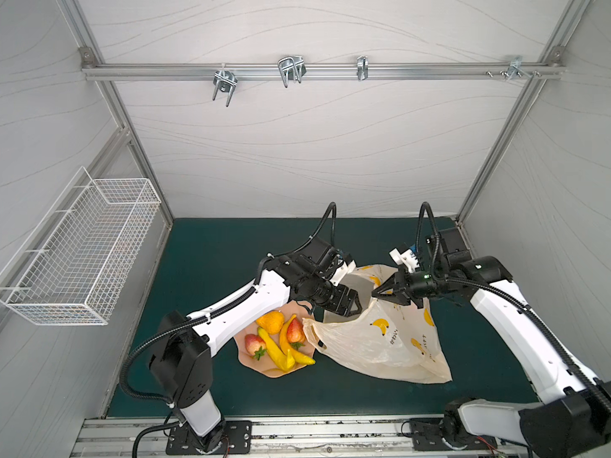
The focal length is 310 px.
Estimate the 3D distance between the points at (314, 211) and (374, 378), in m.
0.692
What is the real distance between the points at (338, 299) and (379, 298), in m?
0.097
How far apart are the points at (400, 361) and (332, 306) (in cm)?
22.3
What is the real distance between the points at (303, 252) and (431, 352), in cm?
49.2
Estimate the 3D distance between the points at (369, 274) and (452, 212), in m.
0.701
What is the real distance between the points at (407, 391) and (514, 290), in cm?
45.6
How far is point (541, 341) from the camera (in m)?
0.450
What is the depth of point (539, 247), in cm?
83.6
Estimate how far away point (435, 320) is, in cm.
93.3
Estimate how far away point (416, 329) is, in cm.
87.1
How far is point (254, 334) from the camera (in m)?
0.911
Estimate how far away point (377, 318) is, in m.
0.735
